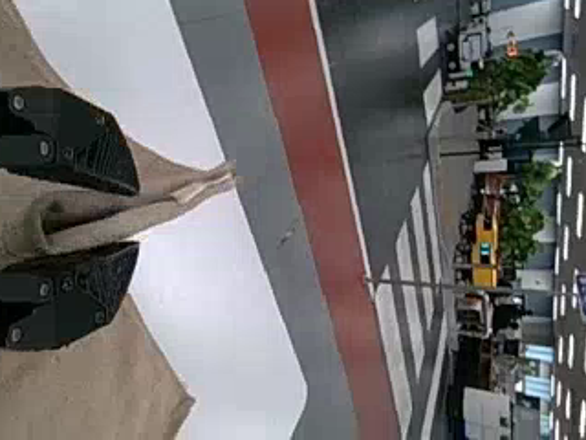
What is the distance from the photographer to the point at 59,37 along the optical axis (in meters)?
0.34

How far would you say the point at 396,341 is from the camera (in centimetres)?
440.8

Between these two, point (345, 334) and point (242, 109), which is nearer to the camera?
point (242, 109)

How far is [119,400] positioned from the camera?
1.244ft

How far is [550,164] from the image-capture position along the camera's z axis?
10761mm

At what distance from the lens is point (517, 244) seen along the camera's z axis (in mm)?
9019

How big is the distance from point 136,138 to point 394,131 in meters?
4.47

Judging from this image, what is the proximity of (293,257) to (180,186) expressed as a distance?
2120 millimetres

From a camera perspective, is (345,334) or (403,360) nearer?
(345,334)

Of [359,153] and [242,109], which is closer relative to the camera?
[242,109]

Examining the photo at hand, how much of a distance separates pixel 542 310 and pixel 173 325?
11.23 meters

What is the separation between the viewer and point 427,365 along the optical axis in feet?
18.89

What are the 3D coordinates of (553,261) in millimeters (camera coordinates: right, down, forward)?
(7412, 1178, 11606)

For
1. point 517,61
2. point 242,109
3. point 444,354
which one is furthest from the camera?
point 517,61

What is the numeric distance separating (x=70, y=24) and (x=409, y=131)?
17.028 feet

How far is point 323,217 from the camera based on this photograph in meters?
2.92

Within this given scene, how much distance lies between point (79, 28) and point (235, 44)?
1812 mm

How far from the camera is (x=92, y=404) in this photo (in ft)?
1.16

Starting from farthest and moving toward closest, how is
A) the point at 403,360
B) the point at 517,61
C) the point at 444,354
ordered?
the point at 517,61, the point at 444,354, the point at 403,360

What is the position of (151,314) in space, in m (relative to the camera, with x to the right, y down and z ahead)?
(-0.159, 0.105, 0.434)

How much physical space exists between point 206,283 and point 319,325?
2.43 meters

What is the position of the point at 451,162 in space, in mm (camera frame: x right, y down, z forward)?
(3090, -1131, 7921)

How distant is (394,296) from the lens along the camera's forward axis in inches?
173.32
